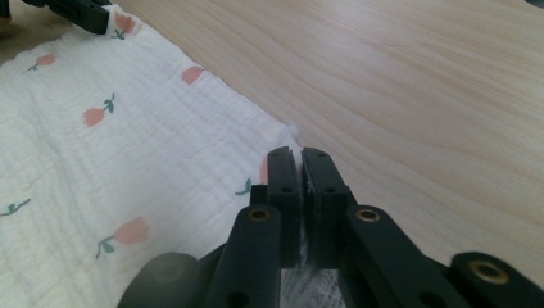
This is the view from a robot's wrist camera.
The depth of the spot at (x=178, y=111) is 7 inches.
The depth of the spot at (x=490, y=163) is 5 inches.
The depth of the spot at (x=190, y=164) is 6 inches.
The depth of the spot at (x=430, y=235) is 5 inches.
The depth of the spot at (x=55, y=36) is 10 inches.
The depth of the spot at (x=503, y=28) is 7 inches.
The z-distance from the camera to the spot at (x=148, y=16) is 10 inches.
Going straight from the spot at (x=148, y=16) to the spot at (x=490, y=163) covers 11 inches.
